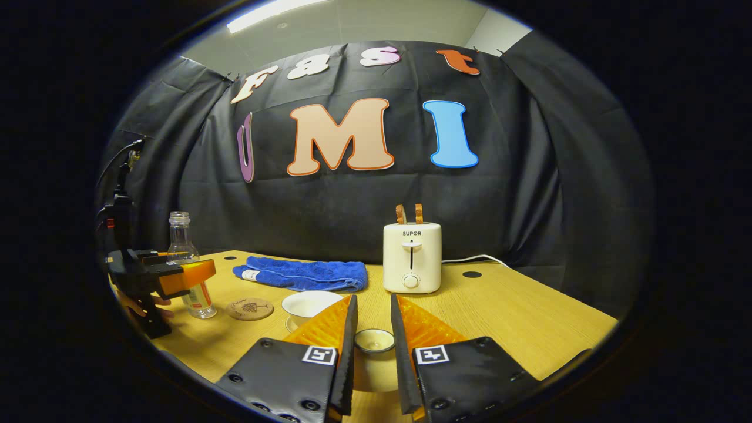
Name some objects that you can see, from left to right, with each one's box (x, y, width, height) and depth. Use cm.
1. round wooden coaster: [226, 298, 48, 23], 24.9 cm
2. blue towel: [233, 256, 134, 36], 42.8 cm
3. white bowl: [281, 291, 62, 36], 22.2 cm
4. orange letter: [287, 98, 107, 78], 58.7 cm
5. white bowl: [354, 328, 41, 26], 9.7 cm
6. white toaster: [382, 223, 60, 70], 37.4 cm
7. blue letter: [423, 100, 56, 68], 56.4 cm

